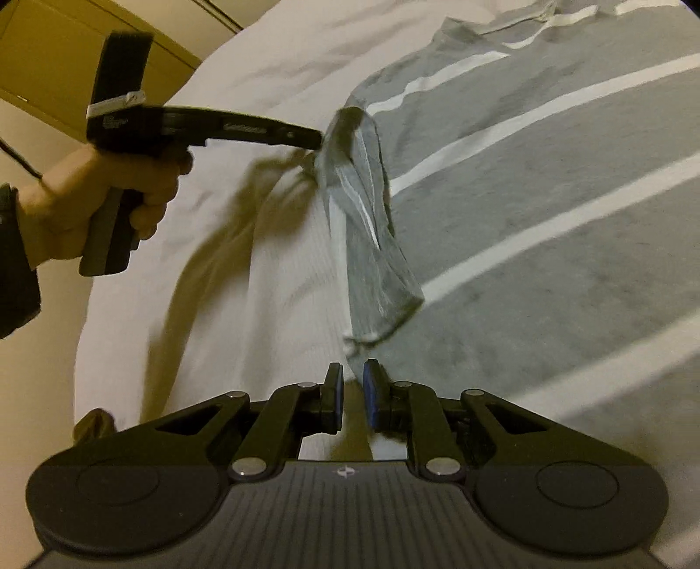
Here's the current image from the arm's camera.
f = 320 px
**Say which is nearer to the lens: the spot at (104, 353) or the spot at (161, 381).**
the spot at (161, 381)

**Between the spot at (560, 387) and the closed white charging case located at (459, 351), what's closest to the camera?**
I'd need a view that shows the closed white charging case, and this one doesn't.

**Distance of the spot at (462, 161) from the lens? A rough figure will do.**
~17 centimeters

**shirt visible? True or false?**
true

